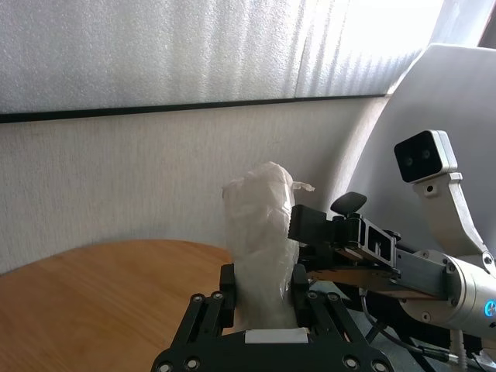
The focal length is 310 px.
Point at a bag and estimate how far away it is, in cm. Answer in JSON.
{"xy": [263, 232], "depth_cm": 16.7}
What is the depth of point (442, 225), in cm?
28.4
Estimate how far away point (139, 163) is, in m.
0.566
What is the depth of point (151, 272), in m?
0.507
